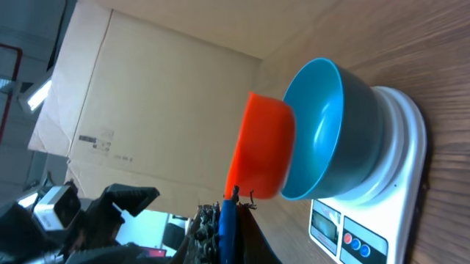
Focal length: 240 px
How long is the orange scoop @ (265, 144) in reality in mm? Roughly is fine.
around 52 millimetres
Give me the depth of the orange scoop @ (265, 144). Measure in mm. Roughly is fine.
around 124 millimetres
Find the true width of the orange scoop @ (265, 144). Measure in mm. Roughly is fine.
around 31 millimetres
